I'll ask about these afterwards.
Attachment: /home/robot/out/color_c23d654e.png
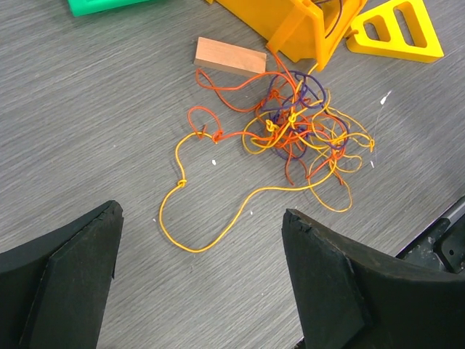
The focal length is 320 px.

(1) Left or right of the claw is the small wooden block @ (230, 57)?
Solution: right
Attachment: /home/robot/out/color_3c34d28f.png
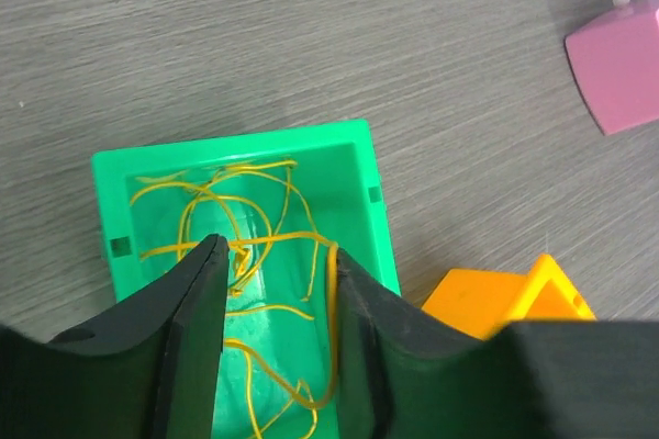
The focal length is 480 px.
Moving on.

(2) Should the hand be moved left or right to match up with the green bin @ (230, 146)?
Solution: left
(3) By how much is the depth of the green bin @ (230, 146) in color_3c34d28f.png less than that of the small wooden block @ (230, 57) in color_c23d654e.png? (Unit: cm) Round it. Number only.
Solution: 14
